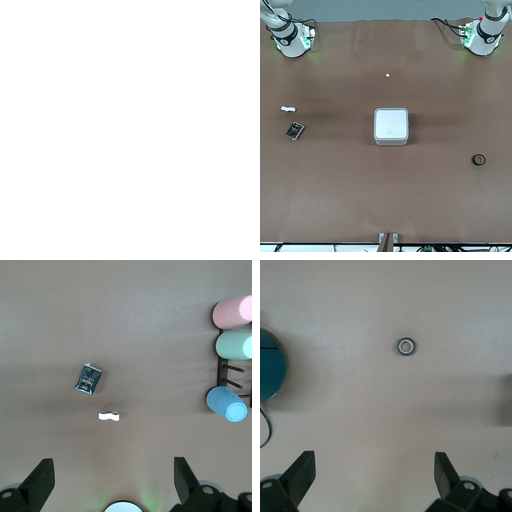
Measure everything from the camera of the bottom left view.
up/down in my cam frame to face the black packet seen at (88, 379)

up

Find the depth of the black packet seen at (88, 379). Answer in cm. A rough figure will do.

58

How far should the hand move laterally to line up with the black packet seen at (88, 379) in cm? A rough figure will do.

left: 10

